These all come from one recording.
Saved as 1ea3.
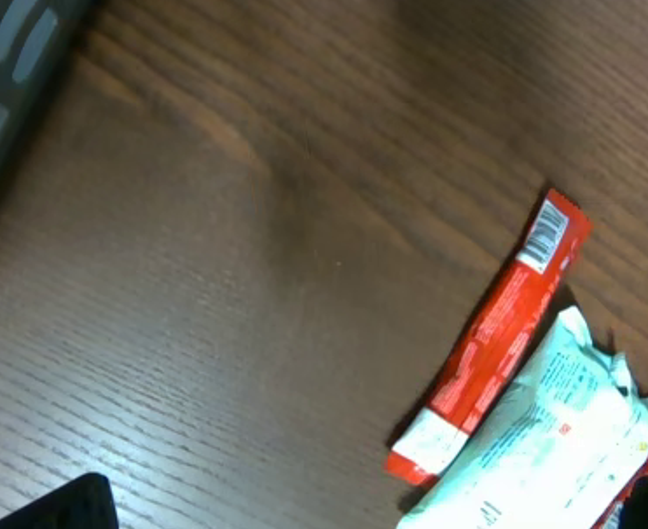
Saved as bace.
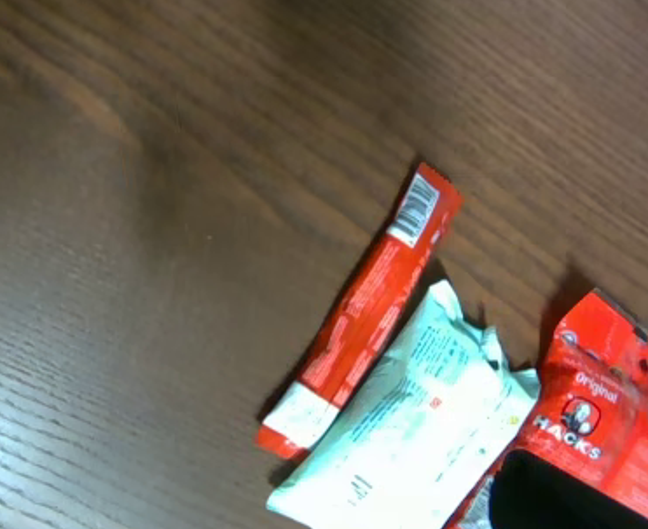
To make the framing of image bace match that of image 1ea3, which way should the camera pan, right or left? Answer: left
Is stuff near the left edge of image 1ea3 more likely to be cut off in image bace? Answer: yes
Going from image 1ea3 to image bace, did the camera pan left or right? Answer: right
